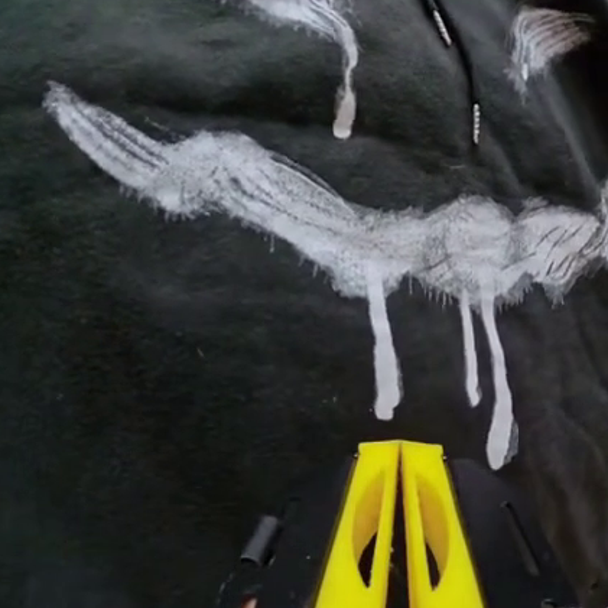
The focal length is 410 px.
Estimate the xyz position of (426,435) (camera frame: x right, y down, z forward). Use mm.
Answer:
(59, 62, 185)

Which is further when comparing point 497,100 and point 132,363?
point 497,100

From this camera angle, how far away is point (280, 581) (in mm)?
67

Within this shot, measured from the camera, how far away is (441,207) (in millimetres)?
207

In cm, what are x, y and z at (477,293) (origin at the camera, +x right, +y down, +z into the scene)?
(9.1, -0.9, 20.8)

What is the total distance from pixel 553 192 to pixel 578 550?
259 millimetres

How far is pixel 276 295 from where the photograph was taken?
17.4 cm

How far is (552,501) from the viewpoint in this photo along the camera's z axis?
207 millimetres

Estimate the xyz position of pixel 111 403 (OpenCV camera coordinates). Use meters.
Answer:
(-0.077, 0.034, 0.152)

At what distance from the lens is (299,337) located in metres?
0.174

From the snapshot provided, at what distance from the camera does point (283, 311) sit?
17.4 cm

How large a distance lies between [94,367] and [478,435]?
0.612ft

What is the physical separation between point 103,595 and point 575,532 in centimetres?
30.2

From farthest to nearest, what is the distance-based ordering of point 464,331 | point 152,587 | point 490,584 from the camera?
point 464,331 → point 152,587 → point 490,584

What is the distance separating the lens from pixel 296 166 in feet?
0.609

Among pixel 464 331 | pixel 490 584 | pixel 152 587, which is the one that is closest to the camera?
pixel 490 584

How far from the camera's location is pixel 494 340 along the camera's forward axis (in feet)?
0.681

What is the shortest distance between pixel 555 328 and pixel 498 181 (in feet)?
0.315

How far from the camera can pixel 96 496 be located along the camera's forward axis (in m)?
0.146

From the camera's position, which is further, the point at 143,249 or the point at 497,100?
the point at 497,100

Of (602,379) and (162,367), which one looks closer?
(162,367)

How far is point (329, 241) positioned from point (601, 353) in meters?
0.205

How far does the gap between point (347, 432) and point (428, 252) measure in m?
0.098
